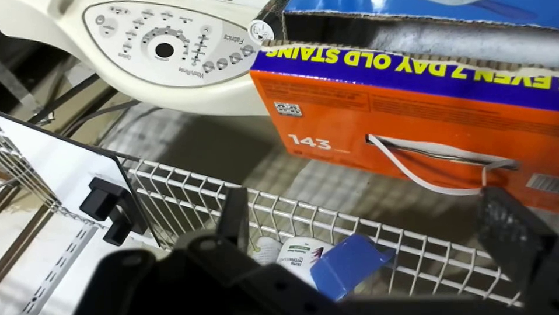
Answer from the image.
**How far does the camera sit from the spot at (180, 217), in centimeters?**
69.7

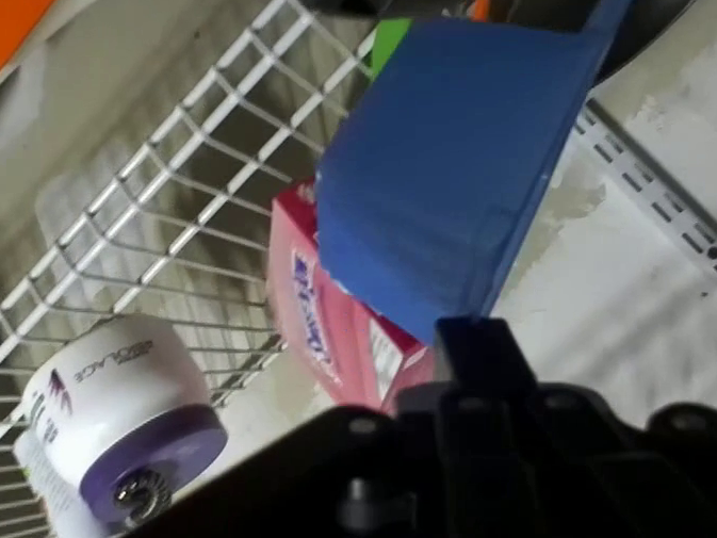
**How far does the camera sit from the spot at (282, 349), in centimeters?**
70.9

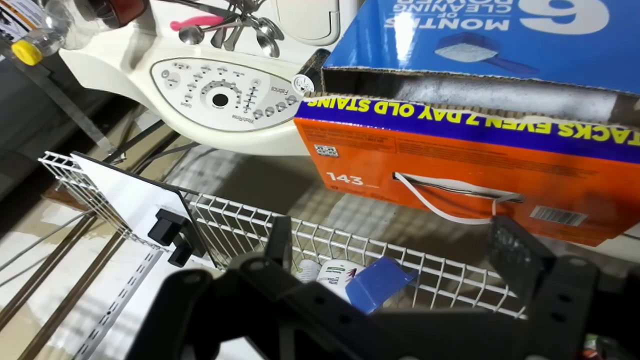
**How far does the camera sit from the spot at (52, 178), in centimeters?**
111.8

